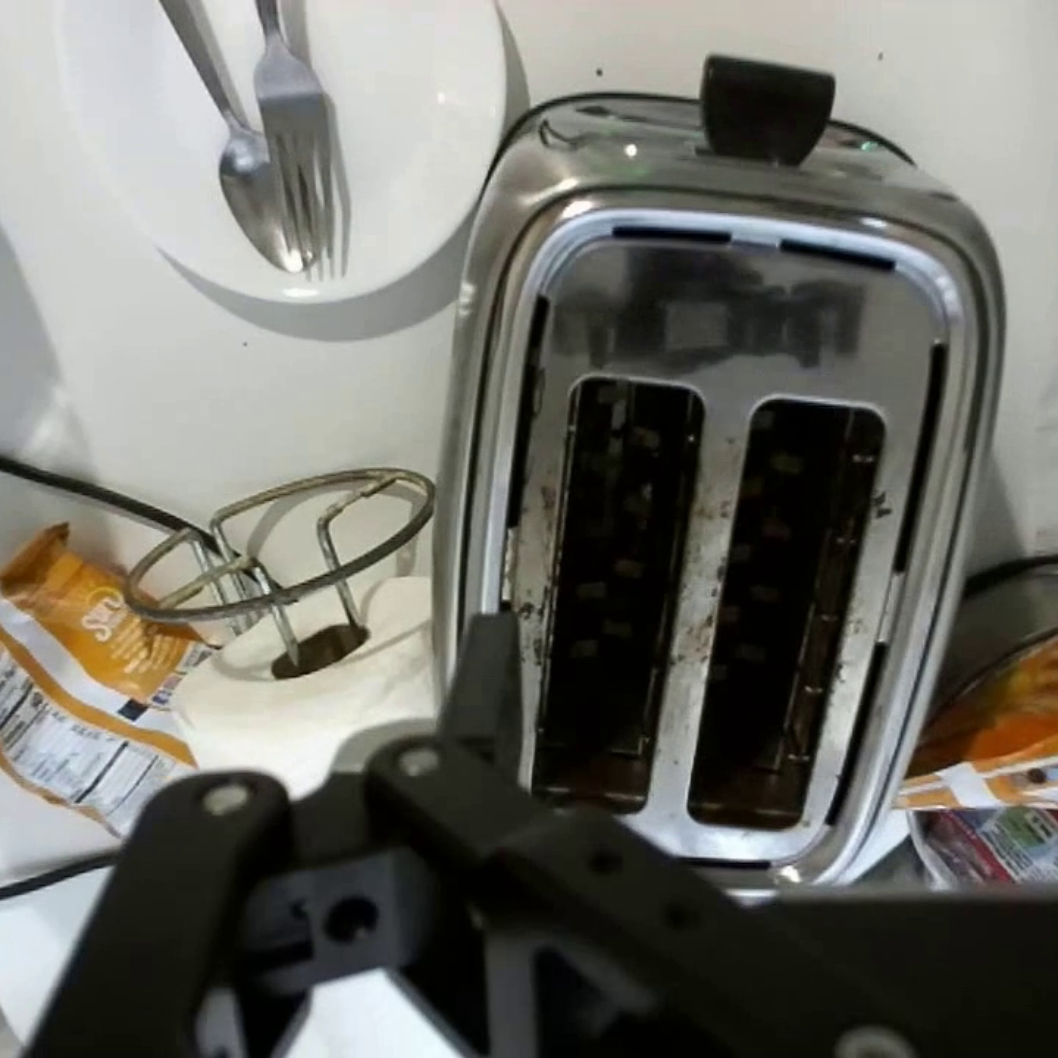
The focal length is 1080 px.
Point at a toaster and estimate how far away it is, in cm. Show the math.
Pixel: (733, 303)
Edges: (449, 424), (968, 515)
Size in the image = √((968 - 449)² + (515 - 424)²) = 527 px
Actual size ≈ 14.5 cm
Distance = focal length × actual size / size in the image = 1080 × 14.5 / 527 = 29.7 cm
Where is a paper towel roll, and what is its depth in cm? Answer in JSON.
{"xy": [269, 725], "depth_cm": 41.3}
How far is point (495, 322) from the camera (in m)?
0.275
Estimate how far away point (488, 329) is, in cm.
27.7
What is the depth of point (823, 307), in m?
0.274
